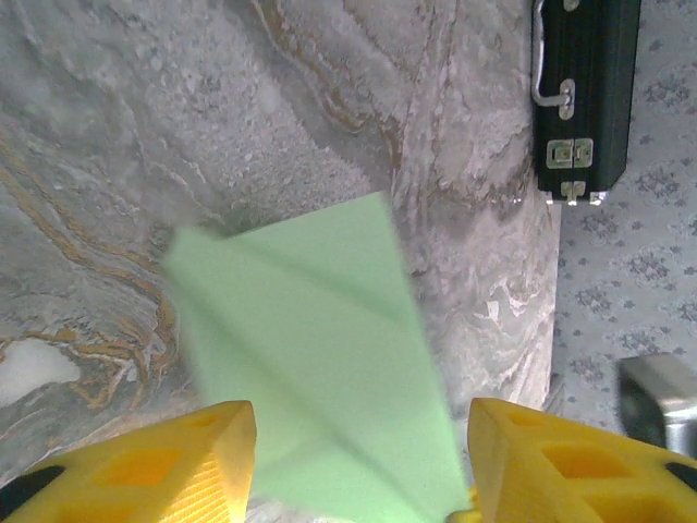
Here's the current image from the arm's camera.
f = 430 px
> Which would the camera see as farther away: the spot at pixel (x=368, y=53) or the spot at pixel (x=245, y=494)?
the spot at pixel (x=368, y=53)
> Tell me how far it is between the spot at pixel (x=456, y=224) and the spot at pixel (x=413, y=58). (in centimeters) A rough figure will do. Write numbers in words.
thirteen centimetres
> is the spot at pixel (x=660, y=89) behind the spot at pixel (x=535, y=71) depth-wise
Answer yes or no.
yes
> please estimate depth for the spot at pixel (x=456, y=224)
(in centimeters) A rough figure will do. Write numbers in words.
thirty-three centimetres
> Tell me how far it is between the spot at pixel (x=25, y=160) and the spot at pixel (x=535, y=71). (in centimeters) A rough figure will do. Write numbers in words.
forty-three centimetres
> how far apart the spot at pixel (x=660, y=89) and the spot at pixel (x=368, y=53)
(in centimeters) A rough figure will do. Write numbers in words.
fifty-one centimetres
